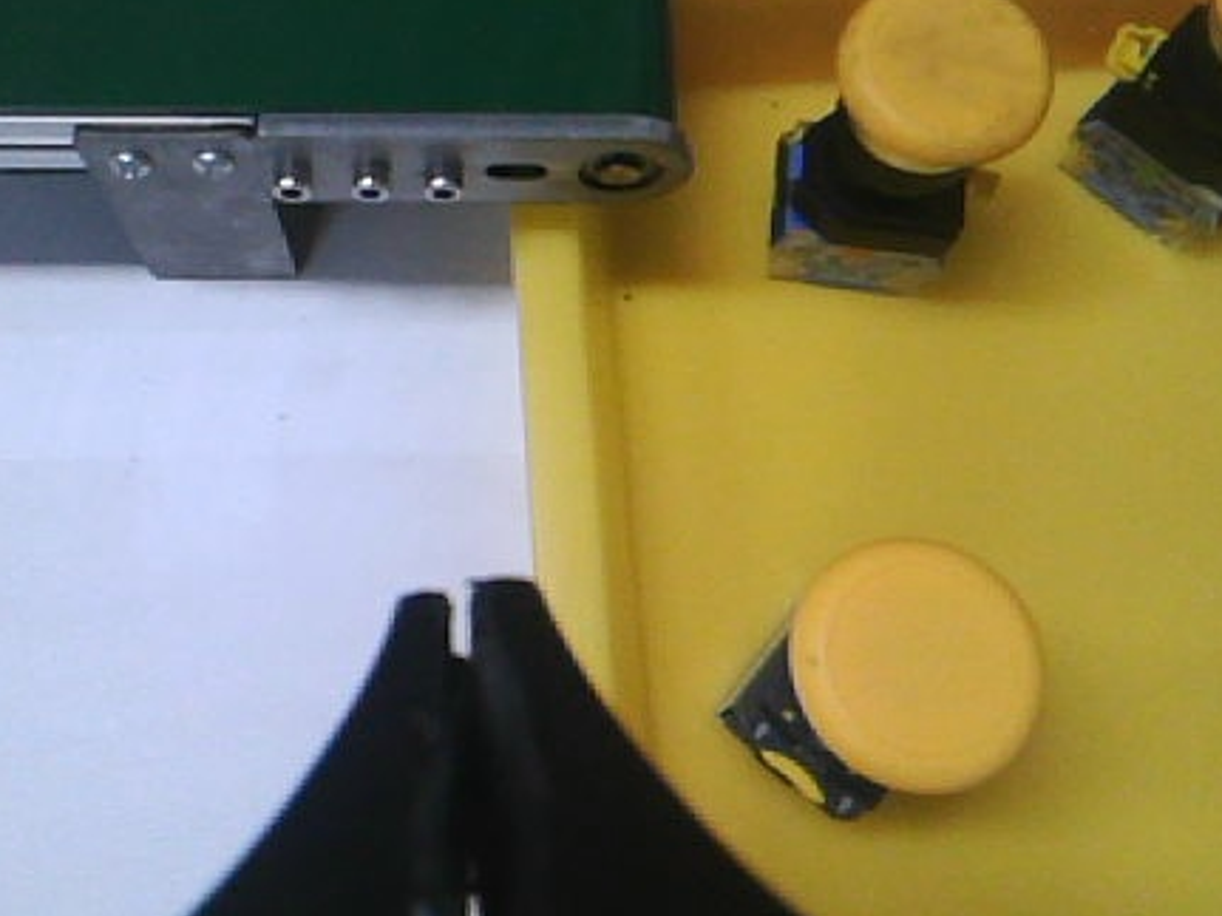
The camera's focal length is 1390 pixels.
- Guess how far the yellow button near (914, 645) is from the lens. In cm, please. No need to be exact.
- around 21cm
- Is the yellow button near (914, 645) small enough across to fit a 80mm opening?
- yes
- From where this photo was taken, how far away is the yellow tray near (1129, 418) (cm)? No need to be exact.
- around 31cm
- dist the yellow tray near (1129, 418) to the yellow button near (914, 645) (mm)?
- around 122mm
